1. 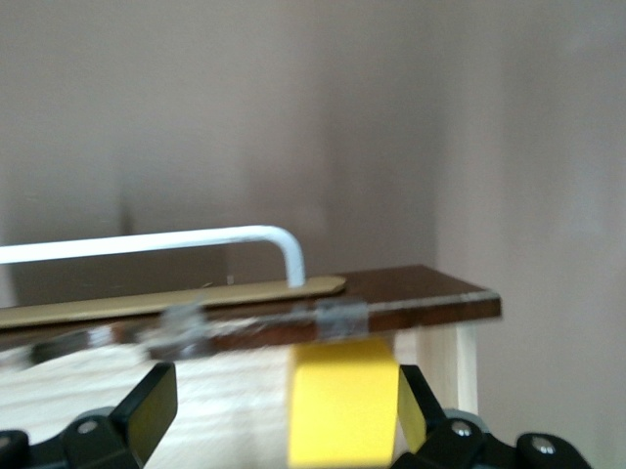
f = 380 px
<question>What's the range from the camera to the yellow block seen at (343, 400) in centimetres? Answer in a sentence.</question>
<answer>The yellow block seen at (343, 400) is at a depth of 21.3 cm.</answer>
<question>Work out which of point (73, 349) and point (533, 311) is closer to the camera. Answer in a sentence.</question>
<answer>Between point (73, 349) and point (533, 311), the one more in the foreground is point (73, 349).</answer>
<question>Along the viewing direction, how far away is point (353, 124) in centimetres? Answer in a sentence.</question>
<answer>The depth of point (353, 124) is 31.8 cm.</answer>
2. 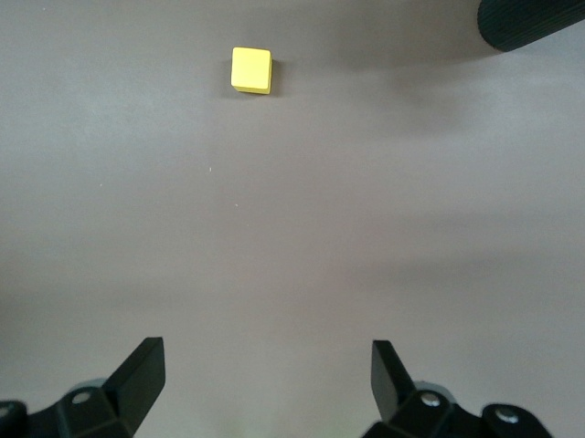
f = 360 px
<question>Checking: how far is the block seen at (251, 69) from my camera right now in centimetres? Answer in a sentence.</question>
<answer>The block seen at (251, 69) lies at roughly 47.2 cm from the camera.</answer>
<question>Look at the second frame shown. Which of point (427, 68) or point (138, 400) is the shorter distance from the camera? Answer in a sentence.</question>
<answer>The nearer to the camera, of point (427, 68) and point (138, 400), is point (138, 400).</answer>
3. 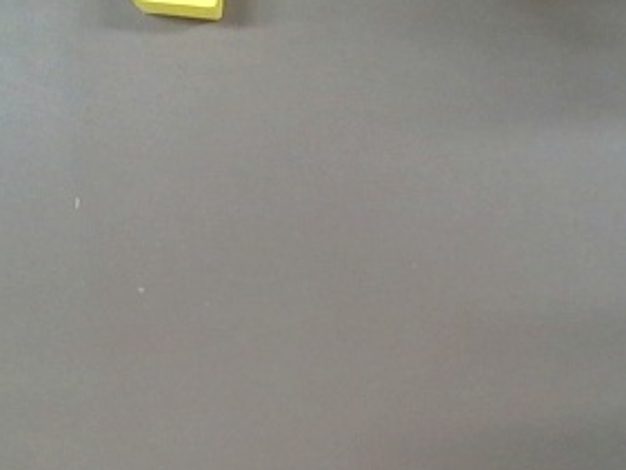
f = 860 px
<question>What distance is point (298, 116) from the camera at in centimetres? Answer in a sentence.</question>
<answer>The z-distance from the camera to point (298, 116) is 54.7 cm.</answer>
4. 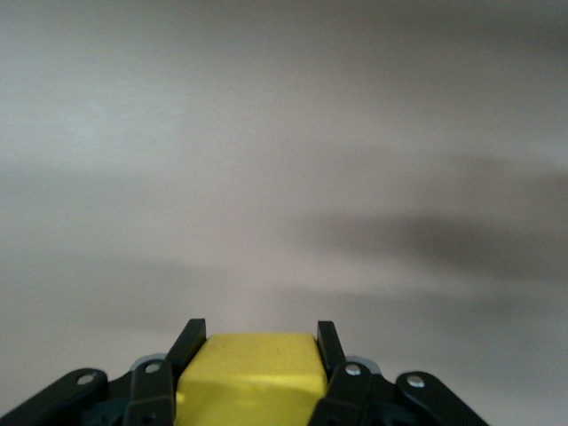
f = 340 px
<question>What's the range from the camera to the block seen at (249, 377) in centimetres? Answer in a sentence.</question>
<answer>The block seen at (249, 377) lies at roughly 12.0 cm from the camera.</answer>
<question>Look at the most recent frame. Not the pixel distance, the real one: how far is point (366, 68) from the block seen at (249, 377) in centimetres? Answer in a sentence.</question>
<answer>The straight-line distance between point (366, 68) and the block seen at (249, 377) is 23.6 cm.</answer>
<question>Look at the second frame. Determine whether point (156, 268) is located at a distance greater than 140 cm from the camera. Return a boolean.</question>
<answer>False</answer>
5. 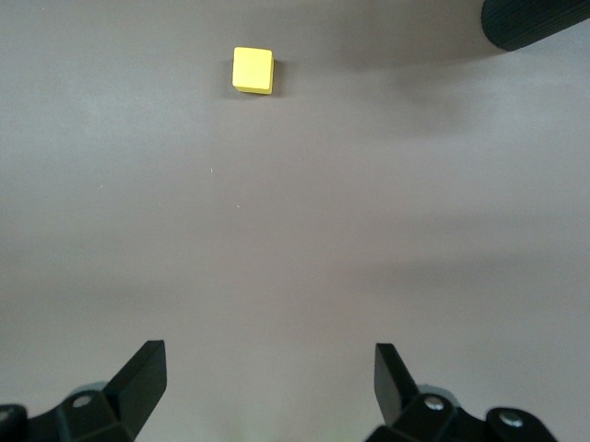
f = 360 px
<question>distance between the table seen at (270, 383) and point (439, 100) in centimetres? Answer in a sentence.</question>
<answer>A string stretched from the table seen at (270, 383) to point (439, 100) would measure 54.0 cm.</answer>
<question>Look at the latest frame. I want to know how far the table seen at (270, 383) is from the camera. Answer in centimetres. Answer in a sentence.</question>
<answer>Along the camera's viewing axis, the table seen at (270, 383) is 62.5 cm out.</answer>
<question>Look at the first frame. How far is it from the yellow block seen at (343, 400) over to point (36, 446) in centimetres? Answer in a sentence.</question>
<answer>Going straight from the yellow block seen at (343, 400) to point (36, 446) covers 14.7 cm.</answer>
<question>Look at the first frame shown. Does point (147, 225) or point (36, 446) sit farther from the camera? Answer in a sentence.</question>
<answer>Between point (36, 446) and point (147, 225), the one that lies farther from the camera is point (147, 225).</answer>
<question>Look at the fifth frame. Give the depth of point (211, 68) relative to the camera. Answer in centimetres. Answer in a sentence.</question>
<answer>Point (211, 68) lies at roughly 51.5 cm from the camera.</answer>
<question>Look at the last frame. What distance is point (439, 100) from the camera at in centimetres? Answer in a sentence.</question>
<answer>The picture puts point (439, 100) at a depth of 52.6 cm.</answer>
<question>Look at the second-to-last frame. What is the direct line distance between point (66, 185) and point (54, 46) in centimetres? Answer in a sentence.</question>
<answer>Measured in 3D, the distance from point (66, 185) to point (54, 46) is 10.6 cm.</answer>
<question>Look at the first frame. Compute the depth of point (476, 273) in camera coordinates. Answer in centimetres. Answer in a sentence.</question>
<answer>The distance from the camera to point (476, 273) is 35.1 cm.</answer>
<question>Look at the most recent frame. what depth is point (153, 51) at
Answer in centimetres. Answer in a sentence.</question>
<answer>The camera is separated from point (153, 51) by 50.9 cm.</answer>
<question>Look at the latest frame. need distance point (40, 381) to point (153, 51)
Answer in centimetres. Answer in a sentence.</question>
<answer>Point (40, 381) and point (153, 51) are 59.3 cm apart.</answer>
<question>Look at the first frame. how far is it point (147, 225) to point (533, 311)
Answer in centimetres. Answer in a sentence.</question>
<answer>Between point (147, 225) and point (533, 311), the distance is 36.3 cm.</answer>
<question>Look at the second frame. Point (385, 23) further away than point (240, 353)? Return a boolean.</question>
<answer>False</answer>
